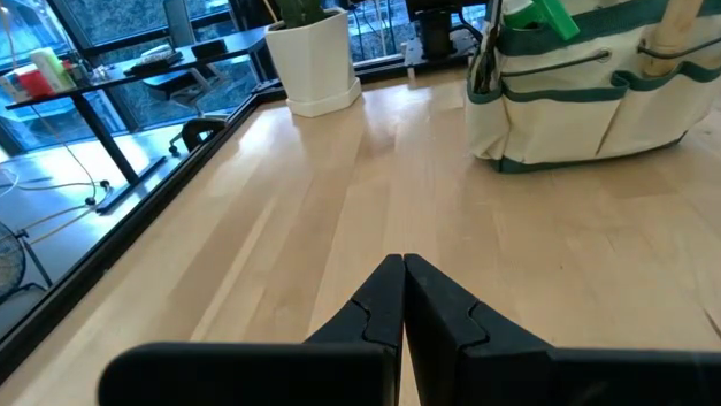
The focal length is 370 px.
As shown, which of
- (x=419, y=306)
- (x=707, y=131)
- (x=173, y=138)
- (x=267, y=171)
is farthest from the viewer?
(x=173, y=138)

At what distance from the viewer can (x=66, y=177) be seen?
10.612 feet

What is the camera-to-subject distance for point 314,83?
595 millimetres

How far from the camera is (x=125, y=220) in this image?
44.1 centimetres

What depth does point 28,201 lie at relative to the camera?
9.809ft

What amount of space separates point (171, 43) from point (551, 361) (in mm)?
3609

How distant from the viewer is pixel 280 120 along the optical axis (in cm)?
65.5

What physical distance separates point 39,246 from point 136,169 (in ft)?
3.02

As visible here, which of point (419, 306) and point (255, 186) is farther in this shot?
point (255, 186)

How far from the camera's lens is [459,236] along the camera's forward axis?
30.8 cm

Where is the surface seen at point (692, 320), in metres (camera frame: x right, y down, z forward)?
(0.189, 0.067, 0.206)

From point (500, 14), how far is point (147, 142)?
391.5 cm

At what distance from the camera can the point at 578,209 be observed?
11.83 inches

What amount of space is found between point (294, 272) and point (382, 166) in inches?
6.87

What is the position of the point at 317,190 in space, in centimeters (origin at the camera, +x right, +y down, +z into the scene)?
(-4.8, -1.4, 42.3)

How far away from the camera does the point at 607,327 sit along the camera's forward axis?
0.21 meters

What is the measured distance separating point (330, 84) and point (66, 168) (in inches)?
152.82

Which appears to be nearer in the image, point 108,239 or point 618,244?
point 618,244

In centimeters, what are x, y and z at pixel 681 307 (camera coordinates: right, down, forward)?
(18.9, 6.2, 21.4)

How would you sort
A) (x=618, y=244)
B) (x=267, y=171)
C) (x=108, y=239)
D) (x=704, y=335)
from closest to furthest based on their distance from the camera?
(x=704, y=335) → (x=618, y=244) → (x=108, y=239) → (x=267, y=171)

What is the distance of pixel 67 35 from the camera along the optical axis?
11.376ft

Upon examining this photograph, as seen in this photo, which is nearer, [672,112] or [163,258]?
[672,112]

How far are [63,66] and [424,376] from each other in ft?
9.19
